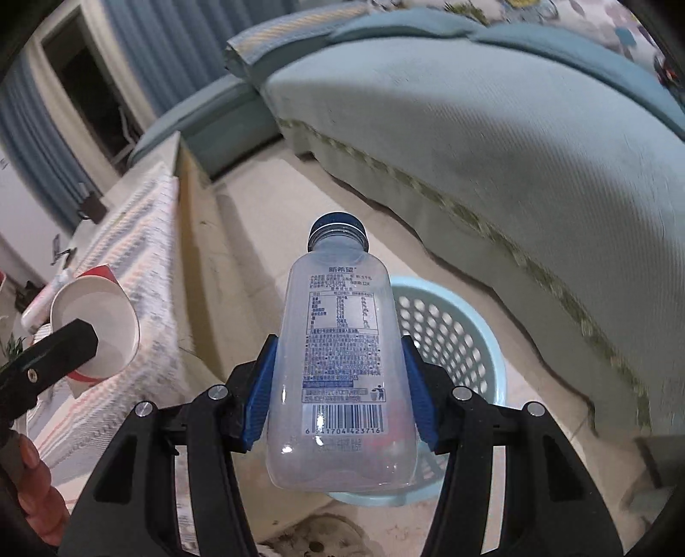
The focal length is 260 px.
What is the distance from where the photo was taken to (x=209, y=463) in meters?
0.047

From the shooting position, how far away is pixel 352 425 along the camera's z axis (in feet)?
0.251

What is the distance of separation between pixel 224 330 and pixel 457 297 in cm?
34.2

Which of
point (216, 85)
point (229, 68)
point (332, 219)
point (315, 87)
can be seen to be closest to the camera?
point (332, 219)

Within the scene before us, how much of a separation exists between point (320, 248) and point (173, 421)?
0.381ft

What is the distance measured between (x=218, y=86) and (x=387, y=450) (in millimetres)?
1679

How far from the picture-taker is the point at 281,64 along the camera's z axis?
0.804 metres

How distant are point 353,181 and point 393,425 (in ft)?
2.472

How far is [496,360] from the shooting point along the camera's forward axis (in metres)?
0.234

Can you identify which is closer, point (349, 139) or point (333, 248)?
point (333, 248)

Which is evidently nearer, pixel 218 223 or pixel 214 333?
pixel 214 333

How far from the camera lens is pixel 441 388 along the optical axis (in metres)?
0.080

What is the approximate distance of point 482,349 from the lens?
25.8 cm

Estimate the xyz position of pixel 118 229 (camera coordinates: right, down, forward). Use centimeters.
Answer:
(-44.1, -9.7, 37.4)

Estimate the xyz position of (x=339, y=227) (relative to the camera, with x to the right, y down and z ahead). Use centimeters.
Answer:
(-0.2, -3.2, 16.4)

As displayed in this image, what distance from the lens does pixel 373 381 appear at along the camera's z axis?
0.089 m

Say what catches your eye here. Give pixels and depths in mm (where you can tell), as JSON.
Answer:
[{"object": "cup", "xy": [96, 325]}, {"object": "light blue perforated basket", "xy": [453, 334], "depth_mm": 316}, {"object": "clear plastic bottle", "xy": [342, 351]}]

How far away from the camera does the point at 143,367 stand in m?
0.170
